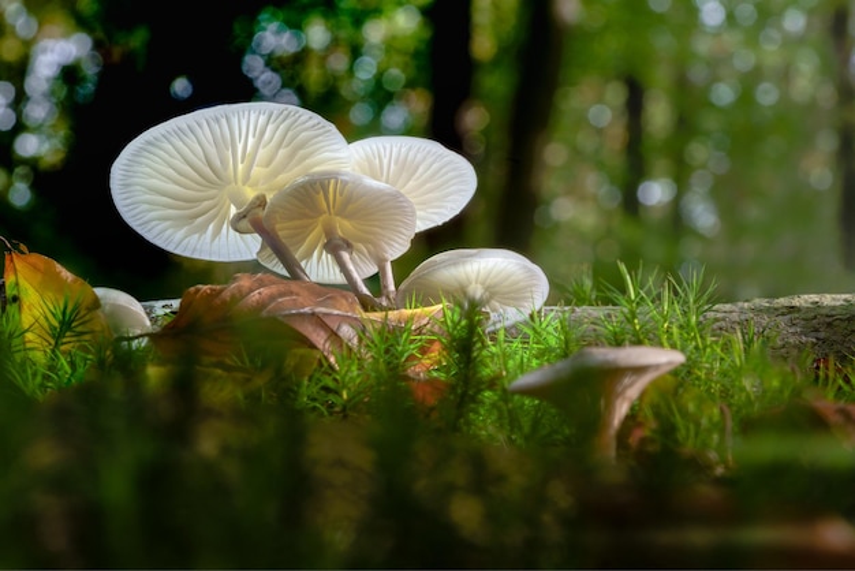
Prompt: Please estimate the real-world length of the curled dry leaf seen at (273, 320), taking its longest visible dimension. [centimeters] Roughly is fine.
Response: 6 cm

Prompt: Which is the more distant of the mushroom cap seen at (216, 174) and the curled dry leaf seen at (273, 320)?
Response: the mushroom cap

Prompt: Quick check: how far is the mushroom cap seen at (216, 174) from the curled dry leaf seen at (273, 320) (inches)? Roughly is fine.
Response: 4 in

